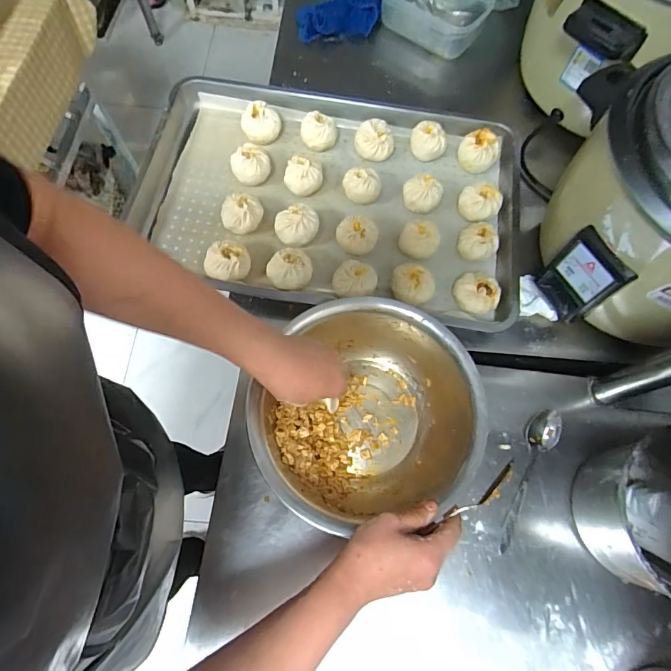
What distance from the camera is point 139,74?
1.998 m

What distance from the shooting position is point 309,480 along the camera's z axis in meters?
0.508

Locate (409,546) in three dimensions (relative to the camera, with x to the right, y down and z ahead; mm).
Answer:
(69, 197, 396)

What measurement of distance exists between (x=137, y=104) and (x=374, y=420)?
6.962 ft

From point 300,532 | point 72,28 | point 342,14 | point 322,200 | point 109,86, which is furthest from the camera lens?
point 109,86

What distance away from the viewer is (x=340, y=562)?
38.3cm

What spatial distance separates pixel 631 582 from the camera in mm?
502

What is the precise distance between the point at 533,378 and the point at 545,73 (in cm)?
50.6

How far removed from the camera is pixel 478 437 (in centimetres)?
48.2

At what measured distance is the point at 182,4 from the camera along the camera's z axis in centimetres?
198.6

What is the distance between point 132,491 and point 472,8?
104.2cm

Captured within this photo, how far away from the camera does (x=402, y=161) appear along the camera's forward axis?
0.723 metres

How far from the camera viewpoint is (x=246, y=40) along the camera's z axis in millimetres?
2003

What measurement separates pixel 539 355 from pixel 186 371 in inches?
43.44

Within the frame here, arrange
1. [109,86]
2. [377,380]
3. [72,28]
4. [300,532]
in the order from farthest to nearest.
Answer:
[109,86]
[72,28]
[377,380]
[300,532]

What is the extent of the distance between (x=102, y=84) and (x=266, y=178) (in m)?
1.807

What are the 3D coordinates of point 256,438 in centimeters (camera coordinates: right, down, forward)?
(-8.9, 11.7, 48.2)

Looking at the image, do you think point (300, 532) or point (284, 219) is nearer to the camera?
point (300, 532)

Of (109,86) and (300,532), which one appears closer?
(300,532)

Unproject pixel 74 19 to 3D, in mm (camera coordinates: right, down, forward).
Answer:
(-663, -802, 1077)

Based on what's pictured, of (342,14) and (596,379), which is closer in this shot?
(596,379)

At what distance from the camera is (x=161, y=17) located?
2008mm

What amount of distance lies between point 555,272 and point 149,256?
0.492 m
